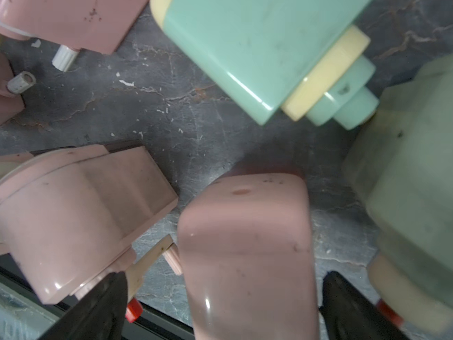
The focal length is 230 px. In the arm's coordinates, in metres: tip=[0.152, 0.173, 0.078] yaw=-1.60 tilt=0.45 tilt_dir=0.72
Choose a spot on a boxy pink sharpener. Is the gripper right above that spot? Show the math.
Boxy pink sharpener: pixel (247, 250)
Going straight down, the gripper lands at: (224, 283)
Offset right in the picture ≈ 0.010 m
Offset up in the picture ≈ 0.019 m
Picture right, in the arm's axes = (cos(yaw), sin(yaw)) = (cos(-1.60), sin(-1.60)) = (-0.029, -1.000)
Picture up, in the arm's axes = (-sin(yaw), cos(yaw)) = (1.000, -0.029)
Move = offset right * picture right + offset up * picture up = 0.010 * (-0.029, -1.000) + 0.019 * (1.000, -0.029) = (0.019, -0.011) m
Goal = tip + move = (0.152, 0.173) + (0.019, -0.011) = (0.171, 0.162) m
Length of the move = sqrt(0.019^2 + (-0.011)^2) = 0.022 m
Lined up (within 0.02 m)? 0.022 >= 0.02, so no
